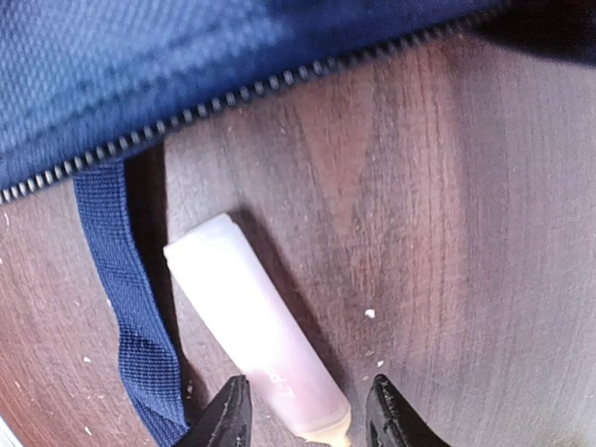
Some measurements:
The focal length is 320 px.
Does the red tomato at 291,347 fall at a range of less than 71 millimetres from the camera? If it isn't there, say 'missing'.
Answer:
missing
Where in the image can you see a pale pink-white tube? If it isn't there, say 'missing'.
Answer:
251,326
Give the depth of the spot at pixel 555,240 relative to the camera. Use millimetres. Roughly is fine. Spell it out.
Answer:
Eighty-nine millimetres
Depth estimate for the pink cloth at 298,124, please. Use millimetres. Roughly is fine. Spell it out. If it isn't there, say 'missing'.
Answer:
missing
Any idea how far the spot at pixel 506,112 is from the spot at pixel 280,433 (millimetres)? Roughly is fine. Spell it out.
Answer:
One hundred forty-five millimetres
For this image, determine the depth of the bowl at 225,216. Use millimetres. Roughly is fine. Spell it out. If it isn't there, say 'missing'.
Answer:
missing
